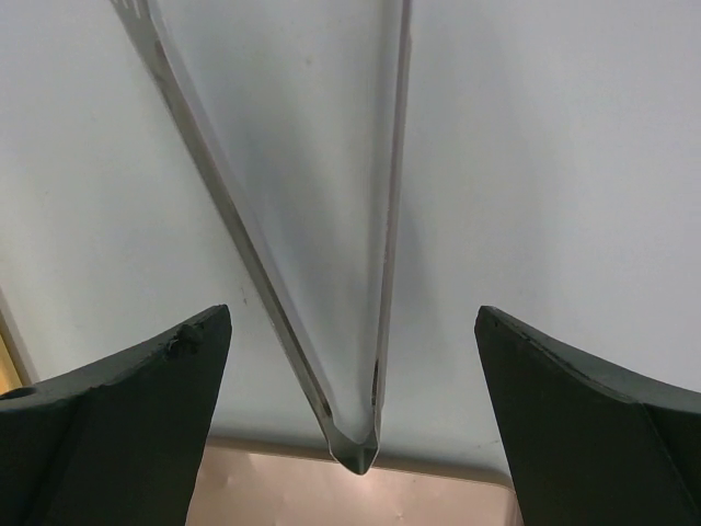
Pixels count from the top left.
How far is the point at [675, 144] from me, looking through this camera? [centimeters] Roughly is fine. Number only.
19
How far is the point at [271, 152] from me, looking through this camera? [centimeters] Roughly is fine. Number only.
19
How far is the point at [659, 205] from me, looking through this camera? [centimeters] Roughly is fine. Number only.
19
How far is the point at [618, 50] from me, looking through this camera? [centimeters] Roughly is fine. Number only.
19
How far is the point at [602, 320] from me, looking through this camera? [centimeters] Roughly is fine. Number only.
20
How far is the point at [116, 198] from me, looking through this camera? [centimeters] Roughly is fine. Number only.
20
